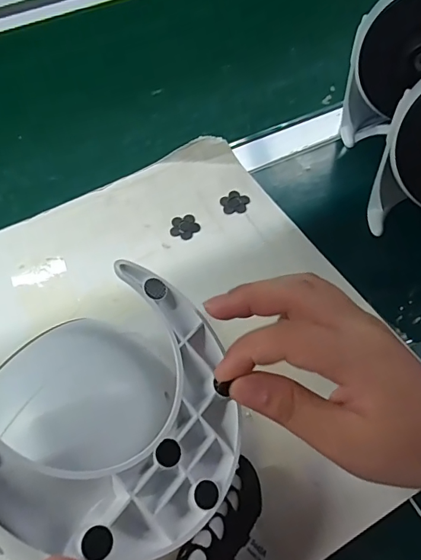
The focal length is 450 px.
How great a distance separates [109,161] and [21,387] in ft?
1.068

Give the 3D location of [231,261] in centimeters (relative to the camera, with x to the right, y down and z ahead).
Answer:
(1.8, -1.5, 37.3)

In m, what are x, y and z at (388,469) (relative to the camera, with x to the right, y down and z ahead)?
(0.075, 0.080, 0.188)

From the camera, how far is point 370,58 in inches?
15.27

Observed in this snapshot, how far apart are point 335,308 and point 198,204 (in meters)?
0.238

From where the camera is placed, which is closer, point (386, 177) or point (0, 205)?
point (386, 177)

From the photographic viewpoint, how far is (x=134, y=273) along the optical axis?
21.0 centimetres

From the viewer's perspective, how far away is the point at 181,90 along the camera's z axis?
1.722 feet

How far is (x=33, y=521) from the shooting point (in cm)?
16.8

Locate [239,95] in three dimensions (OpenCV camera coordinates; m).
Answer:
(0.034, -0.213, 0.515)

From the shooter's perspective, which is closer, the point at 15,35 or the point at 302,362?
the point at 302,362

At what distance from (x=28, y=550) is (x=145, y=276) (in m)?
0.118

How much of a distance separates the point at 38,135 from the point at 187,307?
1.237 feet

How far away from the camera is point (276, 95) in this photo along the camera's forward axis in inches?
20.18

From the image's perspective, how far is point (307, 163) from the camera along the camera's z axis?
435 mm

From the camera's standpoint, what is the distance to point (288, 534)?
25.4 cm

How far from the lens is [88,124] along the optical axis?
504mm

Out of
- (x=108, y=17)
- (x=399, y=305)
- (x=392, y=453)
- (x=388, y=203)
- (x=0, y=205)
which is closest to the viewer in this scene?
(x=392, y=453)

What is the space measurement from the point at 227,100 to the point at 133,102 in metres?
0.111

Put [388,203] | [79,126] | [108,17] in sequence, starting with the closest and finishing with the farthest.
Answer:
1. [388,203]
2. [79,126]
3. [108,17]

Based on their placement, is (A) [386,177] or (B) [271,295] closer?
(B) [271,295]

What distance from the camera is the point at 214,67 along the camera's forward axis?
1.805 feet

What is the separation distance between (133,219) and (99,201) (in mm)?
44
